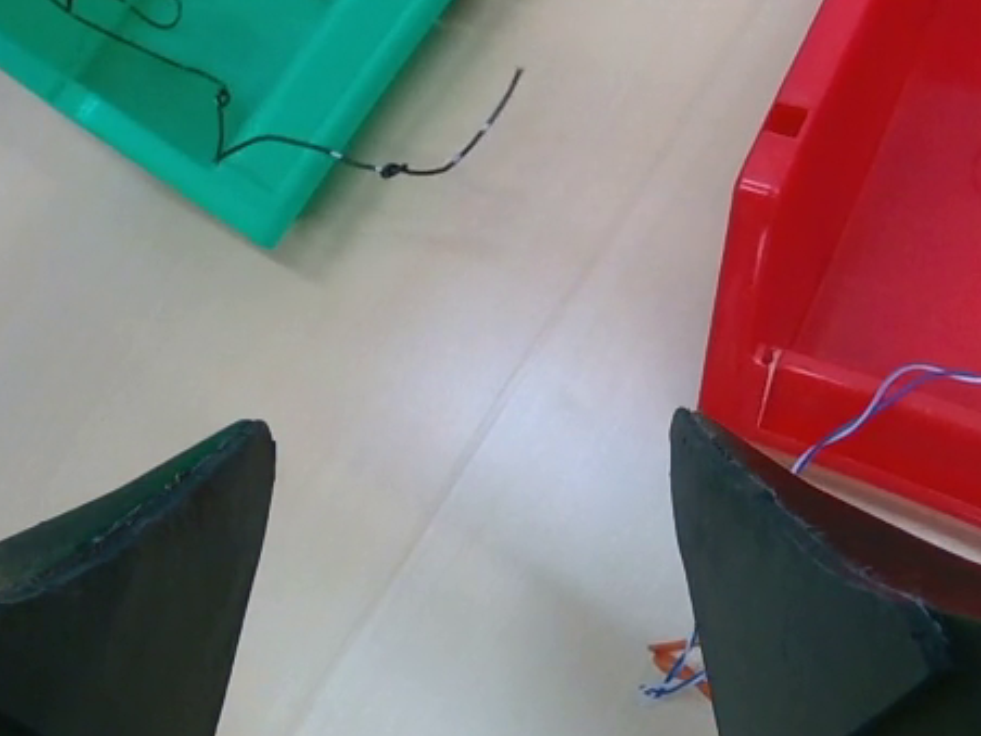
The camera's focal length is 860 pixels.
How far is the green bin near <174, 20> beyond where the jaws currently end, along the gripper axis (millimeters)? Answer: About 250 millimeters along the axis.
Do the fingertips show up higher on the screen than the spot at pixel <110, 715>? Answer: Yes.
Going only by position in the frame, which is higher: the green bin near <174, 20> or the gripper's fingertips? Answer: The green bin near <174, 20> is higher in the frame.
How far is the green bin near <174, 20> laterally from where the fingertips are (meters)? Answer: Estimate: 0.131 meters to the left.
